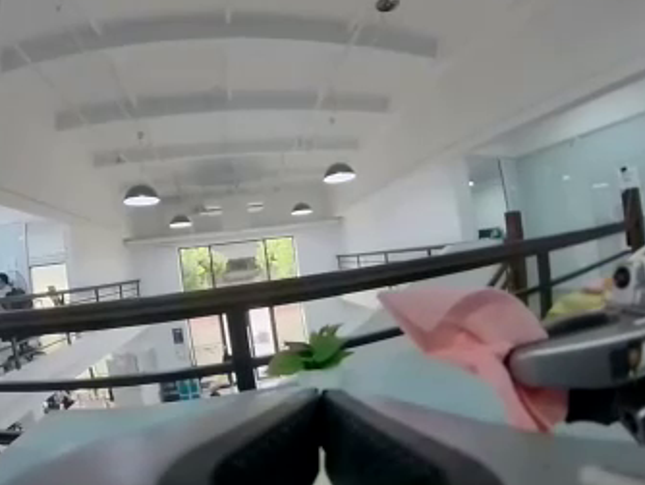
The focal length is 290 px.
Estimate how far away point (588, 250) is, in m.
3.721
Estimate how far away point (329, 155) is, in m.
6.612
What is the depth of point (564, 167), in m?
3.969
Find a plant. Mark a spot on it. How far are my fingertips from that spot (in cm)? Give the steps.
Where the fingertips would meet: at (336, 380), depth ≈ 11.0 cm
Plant: at (321, 352), depth ≈ 58.1 cm
Forward = object depth - fingertip depth = 58.1 - 11.0 = 47.1 cm
Right of the fingertips ≈ 0.2 cm
Down from the fingertips ≈ 16.5 cm
Distance = √(forward² + right² + down²) = √(47.1² + 0.2² + 16.5²) = 49.9 cm
